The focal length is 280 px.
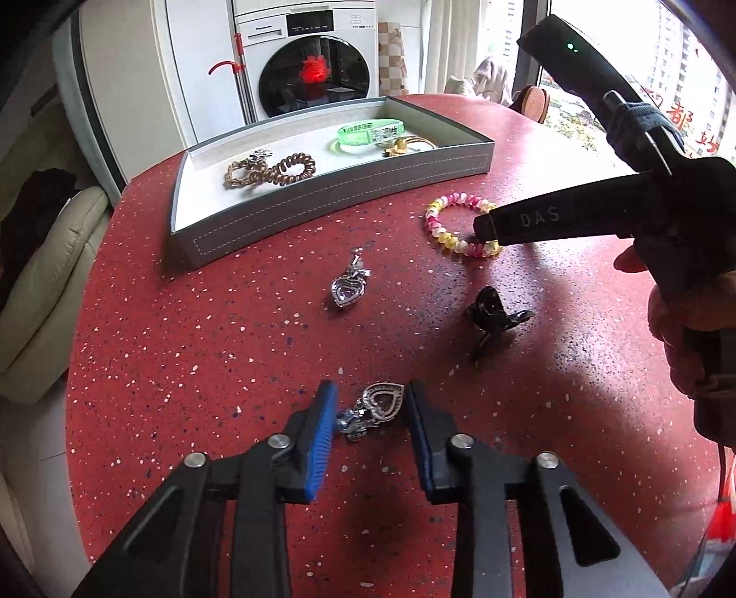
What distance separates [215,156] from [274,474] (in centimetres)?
36.8

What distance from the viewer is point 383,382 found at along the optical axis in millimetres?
133

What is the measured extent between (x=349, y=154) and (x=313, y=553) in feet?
1.052

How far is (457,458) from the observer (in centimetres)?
7.1

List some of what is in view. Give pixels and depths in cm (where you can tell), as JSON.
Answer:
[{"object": "beige sofa", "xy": [41, 257]}, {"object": "silver heart pendant", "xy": [379, 406], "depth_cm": 12.4}, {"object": "washing machine", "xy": [308, 59]}]

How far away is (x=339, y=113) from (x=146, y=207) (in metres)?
0.284

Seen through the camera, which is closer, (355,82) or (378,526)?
(378,526)

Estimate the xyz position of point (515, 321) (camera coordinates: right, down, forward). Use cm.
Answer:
(7.4, 0.4, 13.2)

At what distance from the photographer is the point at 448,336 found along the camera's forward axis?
14.6cm

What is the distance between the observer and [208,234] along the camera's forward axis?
16.4 centimetres

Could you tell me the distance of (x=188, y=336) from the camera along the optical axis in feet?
0.493

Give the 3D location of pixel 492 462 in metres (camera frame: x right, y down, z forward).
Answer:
(0.034, 0.041, 0.066)

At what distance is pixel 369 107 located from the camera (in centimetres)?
32.9

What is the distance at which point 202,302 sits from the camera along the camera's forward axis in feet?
0.538

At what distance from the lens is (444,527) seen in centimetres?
9.3

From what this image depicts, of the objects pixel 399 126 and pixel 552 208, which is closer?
pixel 552 208

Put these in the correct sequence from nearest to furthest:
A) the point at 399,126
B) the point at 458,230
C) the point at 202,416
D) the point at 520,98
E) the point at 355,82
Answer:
the point at 202,416, the point at 458,230, the point at 399,126, the point at 520,98, the point at 355,82

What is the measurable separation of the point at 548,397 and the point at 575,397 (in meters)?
0.020
